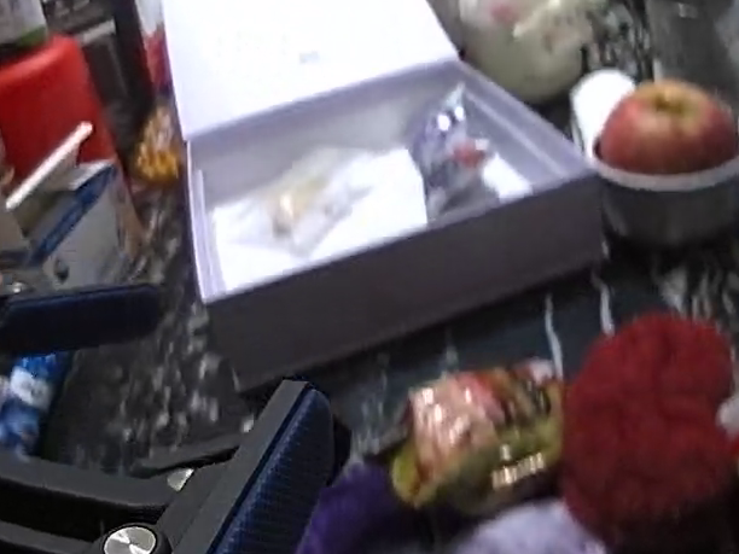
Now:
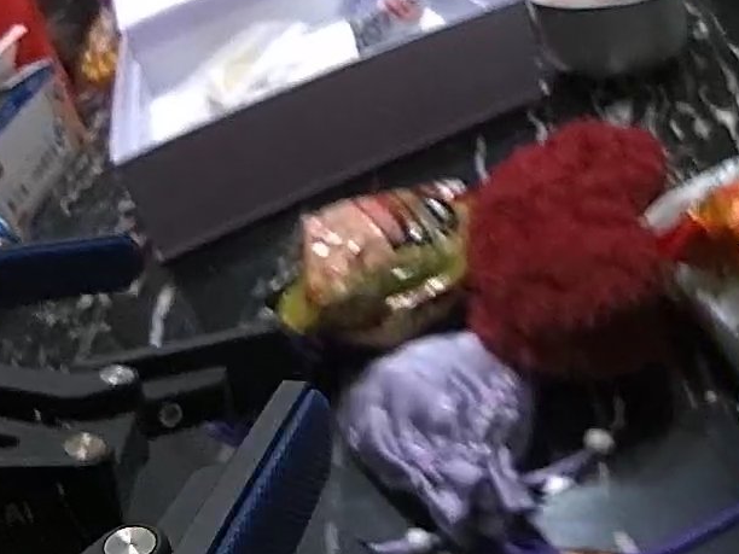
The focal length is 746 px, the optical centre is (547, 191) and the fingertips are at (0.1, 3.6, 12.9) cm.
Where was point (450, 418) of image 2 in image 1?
out of view
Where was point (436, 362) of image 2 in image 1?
[537, 534]
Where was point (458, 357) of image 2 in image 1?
[555, 530]
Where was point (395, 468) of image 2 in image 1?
out of view
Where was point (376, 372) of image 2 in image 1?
[480, 537]
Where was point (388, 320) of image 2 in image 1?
[491, 493]
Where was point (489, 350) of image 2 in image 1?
[581, 524]
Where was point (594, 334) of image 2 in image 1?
[677, 522]
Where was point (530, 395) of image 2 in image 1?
out of view
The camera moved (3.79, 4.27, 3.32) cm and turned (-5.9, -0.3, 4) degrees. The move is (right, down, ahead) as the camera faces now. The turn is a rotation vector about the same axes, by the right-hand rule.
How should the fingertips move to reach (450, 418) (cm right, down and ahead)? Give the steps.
In image 1: out of view, so can't triangulate
Estimated depth ≈ 19.5 cm
Right of the camera ≈ -2.6 cm
Down from the camera ≈ 6.2 cm
From the fingertips = (right, down, depth) - fingertips = (-2.6, 6.2, 19.5) - (0.1, 3.6, 12.9) = (-2.7, 2.6, 6.6) cm
Between the fingers? no
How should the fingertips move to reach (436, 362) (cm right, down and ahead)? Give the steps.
In image 1: (537, 534)
Lens distortion: noticeable, but triangulation still works here
With the camera's turn undone = (537, 534) rotated by (5.9, 0.3, -4) degrees = (562, 445)
Parallax in x = 562 - 436 = 126 px
Pixels from centre = 562 - 547 = 15 px
Depth = (focal length * move right - pixels from centre * move ahead) / parallax = (746 * 3.79 - 15 * 3.32) / 126 = (2827.34 - 49.8) / 126 = 2777.54 / 126 = 22.0 cm
Right of the camera ≈ -3.4 cm
Down from the camera ≈ 5.2 cm
From the fingertips = (right, down, depth) - fingertips = (-3.4, 5.2, 22.0) - (0.1, 3.6, 12.9) = (-3.5, 1.6, 9.1) cm
Between the fingers? no
